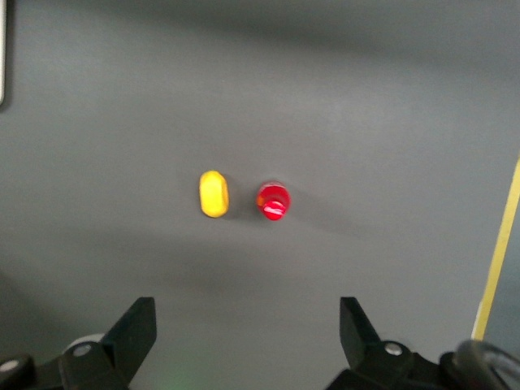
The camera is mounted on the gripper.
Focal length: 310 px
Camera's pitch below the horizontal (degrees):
82 deg
